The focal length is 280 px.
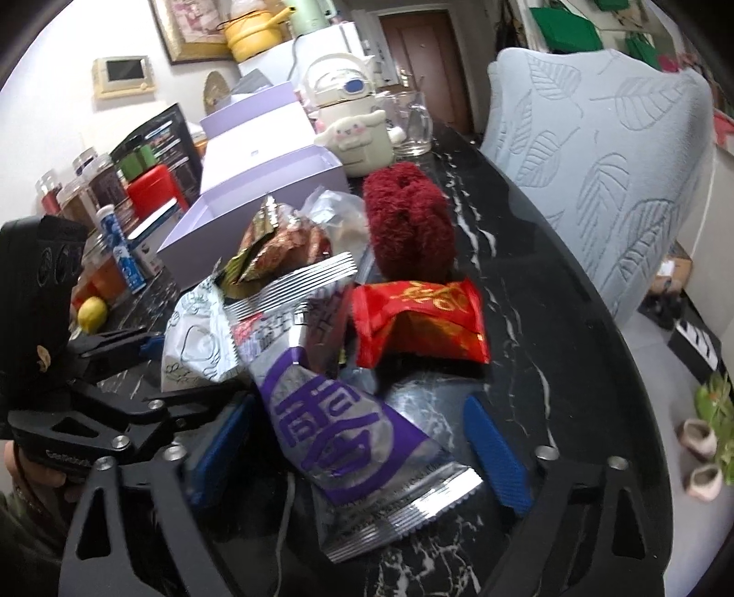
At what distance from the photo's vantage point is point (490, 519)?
81 millimetres

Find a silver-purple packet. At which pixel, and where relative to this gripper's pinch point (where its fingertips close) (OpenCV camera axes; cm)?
(348, 422), offset (-0.5, -0.4, -4.8)

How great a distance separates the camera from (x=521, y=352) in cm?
13.0

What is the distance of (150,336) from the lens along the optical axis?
15.7 cm

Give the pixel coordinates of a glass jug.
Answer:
[413,123]

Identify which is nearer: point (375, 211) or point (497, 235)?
point (375, 211)

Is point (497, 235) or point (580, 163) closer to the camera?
point (497, 235)

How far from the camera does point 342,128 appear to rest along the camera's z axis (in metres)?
0.30

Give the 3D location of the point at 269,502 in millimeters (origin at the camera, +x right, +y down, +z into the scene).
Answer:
(-44, 90, 107)

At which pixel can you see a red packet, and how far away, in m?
(422, 321), 0.126 m

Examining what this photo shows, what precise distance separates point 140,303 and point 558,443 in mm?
460

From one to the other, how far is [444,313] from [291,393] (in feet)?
0.26

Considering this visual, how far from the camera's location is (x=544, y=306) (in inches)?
5.72

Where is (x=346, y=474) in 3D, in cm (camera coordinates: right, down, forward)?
(-0.5, 5.0, 7.8)

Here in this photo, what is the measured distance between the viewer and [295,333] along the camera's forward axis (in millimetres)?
92

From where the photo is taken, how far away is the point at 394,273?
0.16 metres

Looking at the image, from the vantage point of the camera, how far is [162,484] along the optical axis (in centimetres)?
5.1

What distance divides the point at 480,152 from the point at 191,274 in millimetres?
443

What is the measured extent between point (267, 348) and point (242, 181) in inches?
16.87

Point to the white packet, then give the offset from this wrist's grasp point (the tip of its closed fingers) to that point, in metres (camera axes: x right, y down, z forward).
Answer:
(197,340), offset (-0.073, -0.025, -0.019)

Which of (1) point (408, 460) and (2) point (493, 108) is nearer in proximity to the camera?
(1) point (408, 460)
